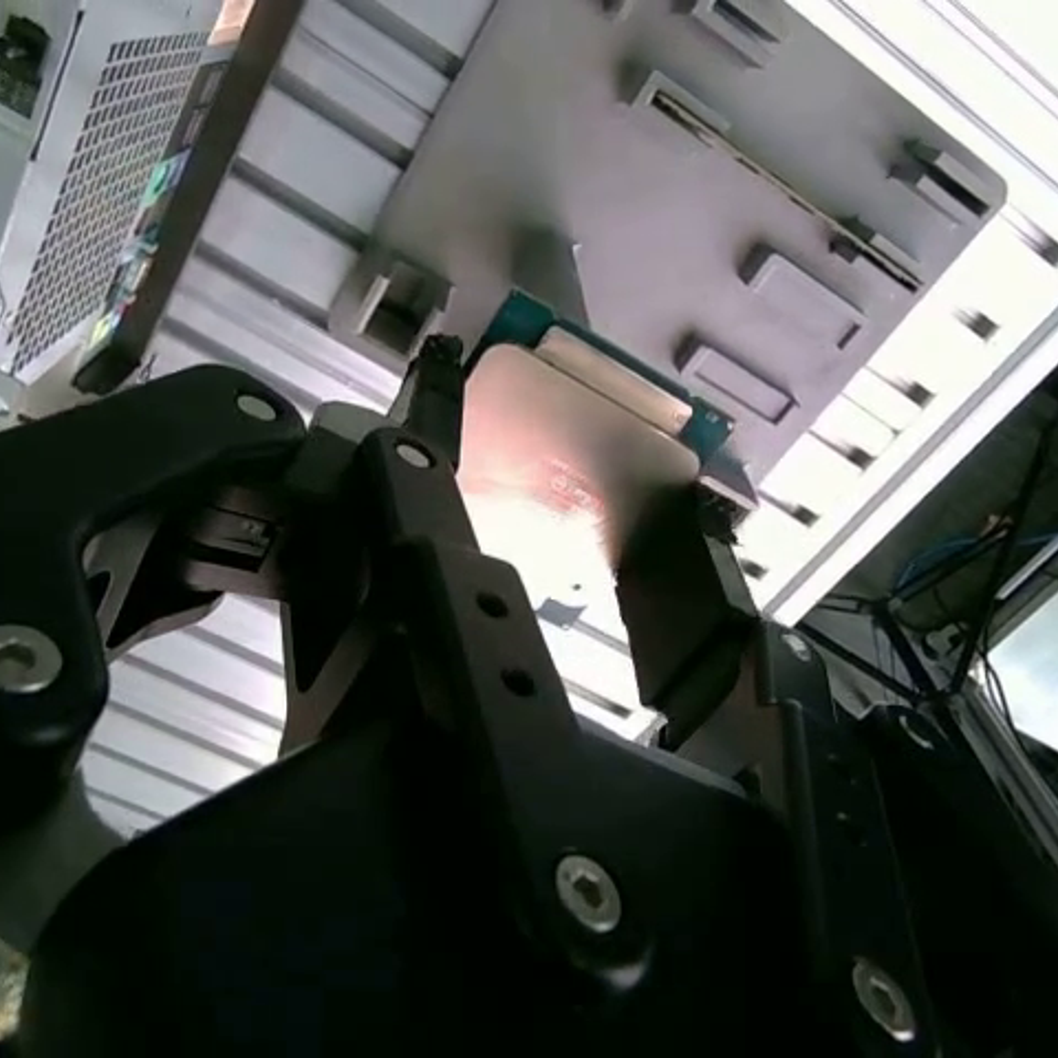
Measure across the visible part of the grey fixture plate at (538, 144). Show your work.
Real size ≈ 21.5 cm
Edge pixels: (457, 81), (895, 324)
Size in pixels = √((895 − 457)² + (324 − 81)²) = 501 px
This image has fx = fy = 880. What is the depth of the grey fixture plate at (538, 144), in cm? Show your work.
Distance from the camera = focal length × real size / size in pixels = 880 × 21.5 / 501 = 37.8 cm
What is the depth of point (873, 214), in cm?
36.4
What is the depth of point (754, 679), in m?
0.11
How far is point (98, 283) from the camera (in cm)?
31.6
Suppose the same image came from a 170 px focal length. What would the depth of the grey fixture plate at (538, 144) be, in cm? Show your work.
Distance from the camera = focal length × real size / size in pixels = 170 × 21.5 / 501 = 7.3 cm
